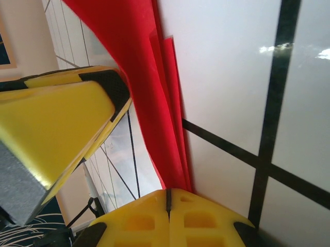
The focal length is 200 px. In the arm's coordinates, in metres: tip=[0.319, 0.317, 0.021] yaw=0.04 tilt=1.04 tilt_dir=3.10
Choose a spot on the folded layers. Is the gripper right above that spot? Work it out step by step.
Folded layers: pixel (140, 66)
Spot straight below the gripper: (184, 194)
Offset right in the image ~ -0.025 m
Offset up in the image ~ 0.058 m
Image right, in the arm's axes = (cos(yaw), sin(yaw)) = (cos(0.04), sin(0.04)) = (0.999, 0.040)
Image up, in the arm's axes = (-sin(yaw), cos(yaw)) = (-0.040, 0.999)
Move = offset right * image right + offset up * image up = -0.025 * (0.999, 0.040) + 0.058 * (-0.040, 0.999) = (-0.027, 0.057) m
Target = tip + move = (0.319, 0.317) + (-0.027, 0.057) = (0.292, 0.374) m
Length of the move = sqrt((-0.027)**2 + 0.057**2) = 0.063 m
Lined up (within 0.02 m)? 0.063 >= 0.02, so no
